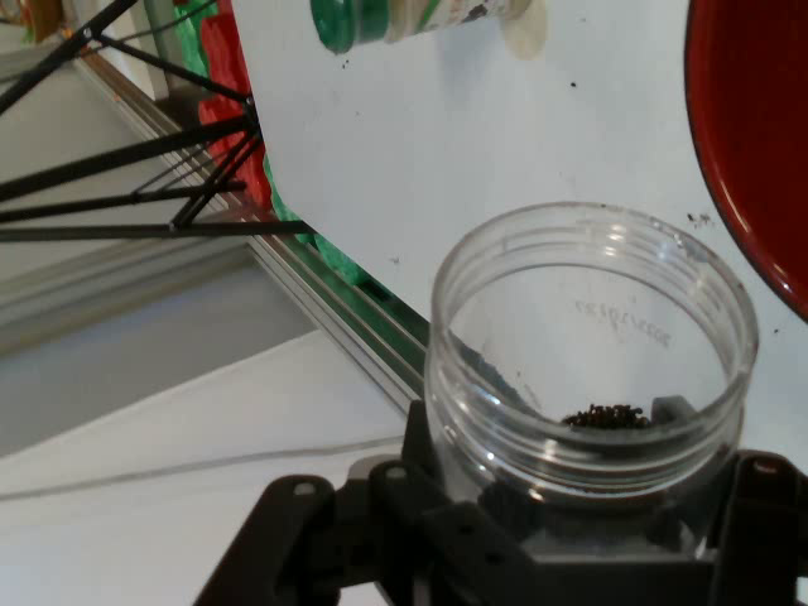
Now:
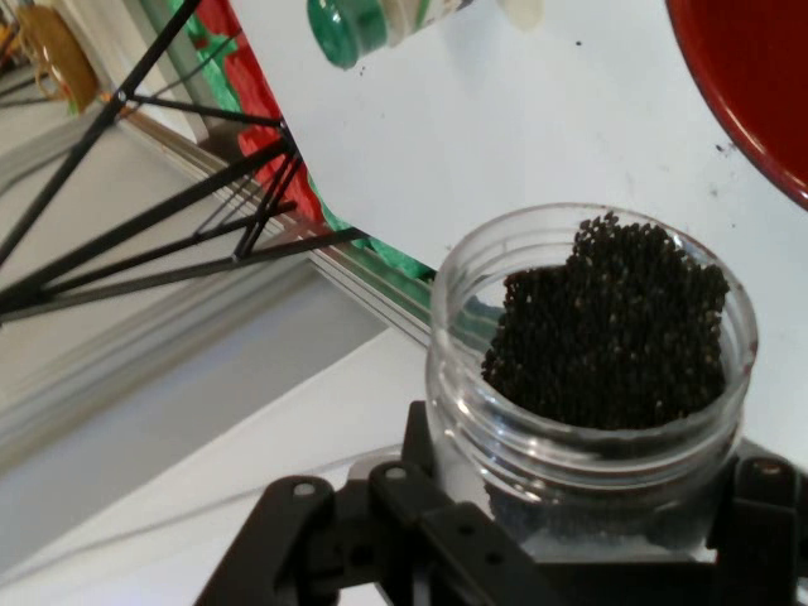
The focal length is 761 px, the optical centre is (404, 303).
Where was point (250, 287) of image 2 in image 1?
[181, 258]
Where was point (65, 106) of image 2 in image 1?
[22, 32]
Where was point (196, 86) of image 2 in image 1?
[166, 41]
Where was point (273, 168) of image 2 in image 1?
[229, 144]
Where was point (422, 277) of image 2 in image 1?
[360, 284]
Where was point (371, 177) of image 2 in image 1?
[332, 173]
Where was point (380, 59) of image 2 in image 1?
[369, 56]
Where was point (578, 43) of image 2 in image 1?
[573, 84]
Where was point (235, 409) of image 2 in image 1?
[139, 381]
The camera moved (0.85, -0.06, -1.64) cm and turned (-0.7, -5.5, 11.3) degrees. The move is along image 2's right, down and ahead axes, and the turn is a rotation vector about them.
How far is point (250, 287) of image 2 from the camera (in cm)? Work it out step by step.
Match in image 1: (181, 258)
Lens distortion: small
With the camera's turn undone = (181, 258) rotated by (0.7, 5.5, -11.3) degrees = (253, 286)
Disparity in x = 253 − 250 = 3 px, too small to triangulate
Estimated depth ≈ 120.3 cm
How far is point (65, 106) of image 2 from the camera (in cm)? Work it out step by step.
Match in image 1: (22, 32)
Lens distortion: small
With the camera's turn undone = (22, 32) rotated by (0.7, 5.5, -11.3) degrees = (64, 104)
Disparity in y = 104 − 106 = -2 px, too small to triangulate
Estimated depth ≈ 243.3 cm
